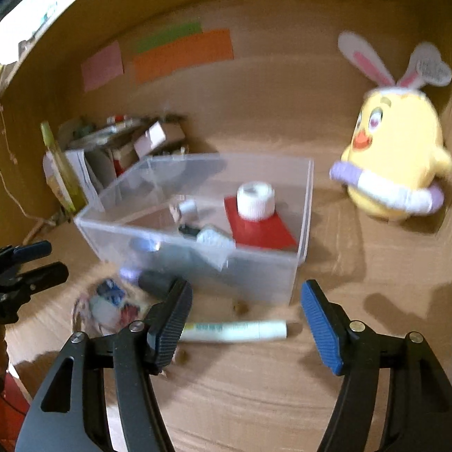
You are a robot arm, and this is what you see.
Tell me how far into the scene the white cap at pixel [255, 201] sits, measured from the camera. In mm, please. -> The depth is 216 millimeters.
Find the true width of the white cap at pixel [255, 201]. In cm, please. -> That'd be about 4.0 centimeters.
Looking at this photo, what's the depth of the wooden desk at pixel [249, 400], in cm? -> It's about 12.7 centimeters away.
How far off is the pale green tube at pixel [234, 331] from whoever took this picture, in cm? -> 16.1 centimeters or so.
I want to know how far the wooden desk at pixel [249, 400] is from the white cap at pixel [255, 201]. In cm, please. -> Straight line: 18.2 centimeters.
